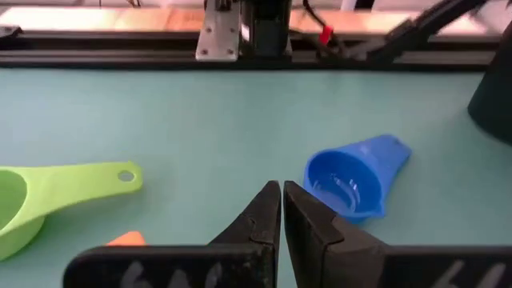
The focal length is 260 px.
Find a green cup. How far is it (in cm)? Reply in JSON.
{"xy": [48, 192], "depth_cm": 17.4}
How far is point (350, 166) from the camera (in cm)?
21.0
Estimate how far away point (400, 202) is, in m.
0.214
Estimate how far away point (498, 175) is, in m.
0.236
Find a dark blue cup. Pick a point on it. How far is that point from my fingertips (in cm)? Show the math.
Where the fingertips would meet: at (282, 191), depth ≈ 11.0 cm
Dark blue cup: at (352, 180), depth ≈ 21.1 cm
Ahead = object depth - fingertip depth = 21.1 - 11.0 = 10.1 cm
Right of the fingertips ≈ 6.7 cm
Down from the fingertips ≈ 0.9 cm
Straight-line distance = sqrt(ahead^2 + right^2 + down^2) = sqrt(10.1^2 + 6.7^2 + 0.9^2) = 12.2 cm
